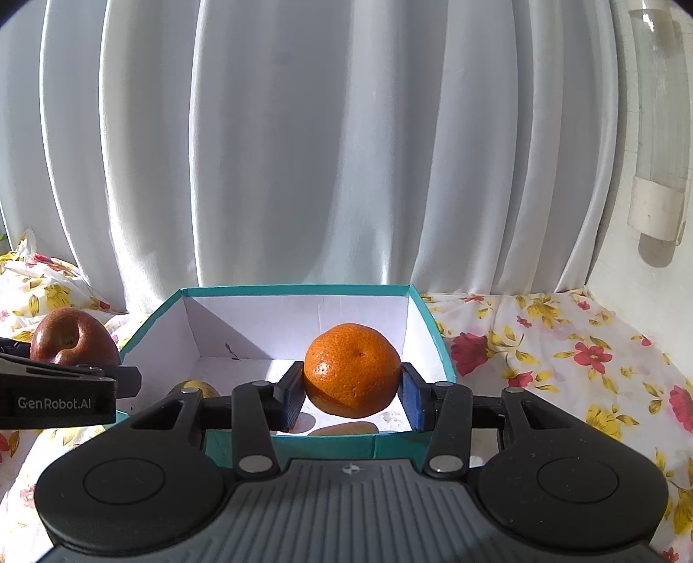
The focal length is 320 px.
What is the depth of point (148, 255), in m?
0.455
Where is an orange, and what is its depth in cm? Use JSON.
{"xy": [352, 368], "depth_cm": 12.4}
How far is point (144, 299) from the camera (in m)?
0.502
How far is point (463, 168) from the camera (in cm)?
43.6
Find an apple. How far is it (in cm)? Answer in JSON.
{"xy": [76, 339], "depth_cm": 12.9}
